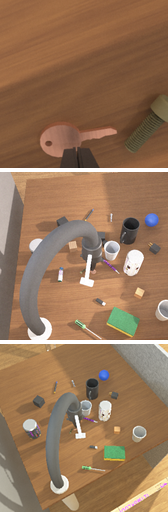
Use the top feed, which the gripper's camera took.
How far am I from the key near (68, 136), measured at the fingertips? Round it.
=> 1 centimetre.
